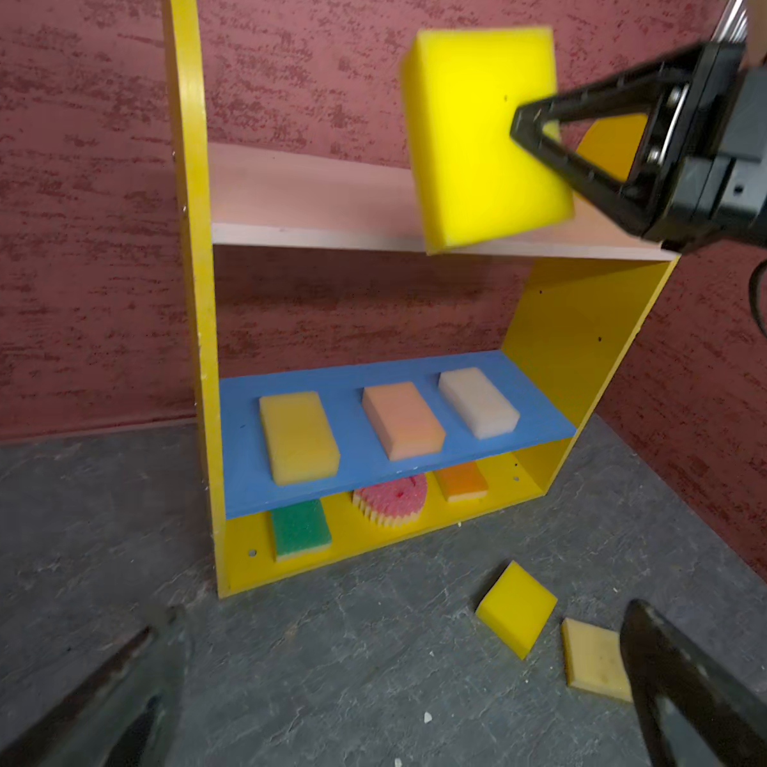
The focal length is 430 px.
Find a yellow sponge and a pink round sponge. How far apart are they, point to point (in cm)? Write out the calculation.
Yellow sponge: pixel (514, 608), depth ≈ 53.4 cm
Pink round sponge: pixel (391, 502), depth ≈ 59.2 cm
Gap in the image plane ≈ 18.9 cm
Depth gap = 59.2 - 53.4 = 5.8 cm
Distance = √(gap in the image plane² + depth gap²) = √(18.9² + 5.8²) = 19.8 cm
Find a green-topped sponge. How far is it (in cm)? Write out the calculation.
Pixel: (302, 528)
Opposite edges: (273, 536), (327, 522)
Size in pixels = √((327 - 273)² + (536 - 522)²) = 56 px
Real size ≈ 6.7 cm
Distance from the camera = focal length · real size / size in pixels = 430 · 6.7 / 56 = 51.4 cm
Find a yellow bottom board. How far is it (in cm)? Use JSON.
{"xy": [254, 568], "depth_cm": 52.0}
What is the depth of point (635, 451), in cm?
94.4
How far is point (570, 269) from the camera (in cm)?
62.1
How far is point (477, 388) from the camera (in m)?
0.618
